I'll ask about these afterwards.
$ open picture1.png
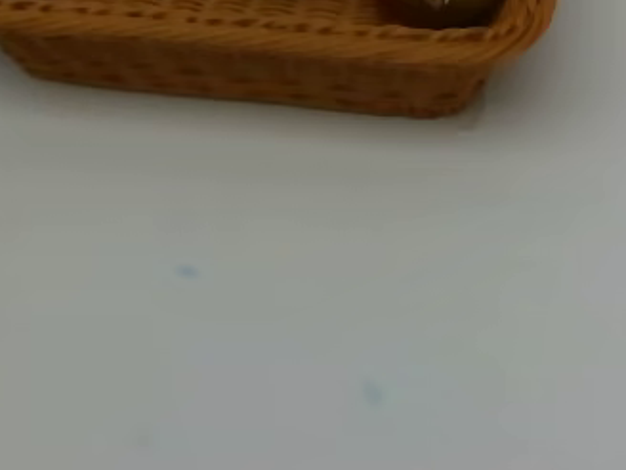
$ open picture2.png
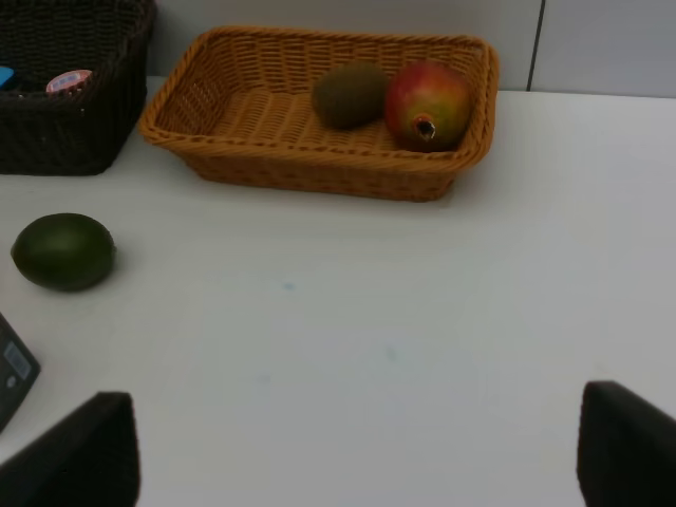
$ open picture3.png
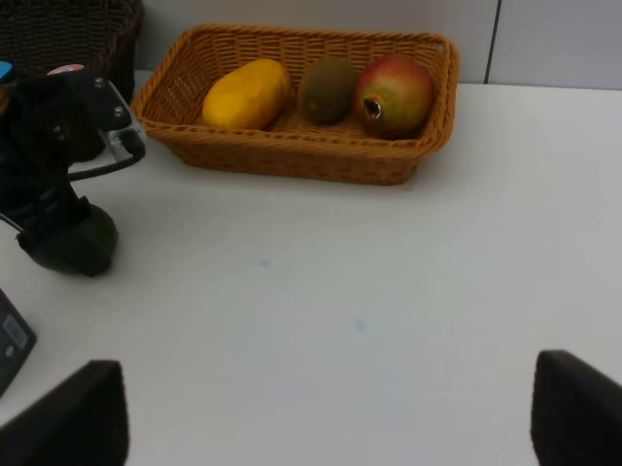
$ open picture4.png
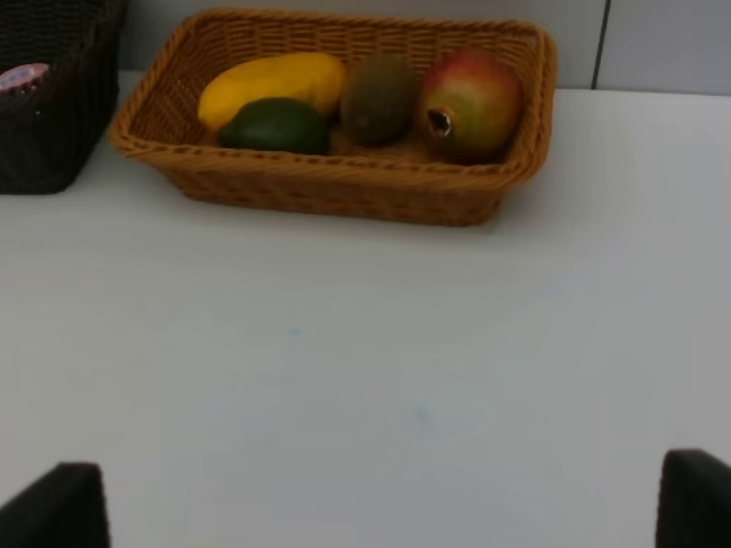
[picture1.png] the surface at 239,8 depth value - 62.4 centimeters.
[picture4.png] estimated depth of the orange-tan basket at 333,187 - 54.1 centimeters.
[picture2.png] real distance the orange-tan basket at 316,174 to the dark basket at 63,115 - 21.9 centimeters.
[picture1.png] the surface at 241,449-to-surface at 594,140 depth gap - 10.4 centimeters.
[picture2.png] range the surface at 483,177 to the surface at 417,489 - 29.5 centimeters.
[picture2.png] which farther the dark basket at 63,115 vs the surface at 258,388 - The dark basket at 63,115.
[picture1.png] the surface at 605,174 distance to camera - 52.5 centimeters.
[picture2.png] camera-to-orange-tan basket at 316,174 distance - 54.6 centimeters.
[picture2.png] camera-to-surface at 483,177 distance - 57.2 centimeters.
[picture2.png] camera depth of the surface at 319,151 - 52.4 centimeters.
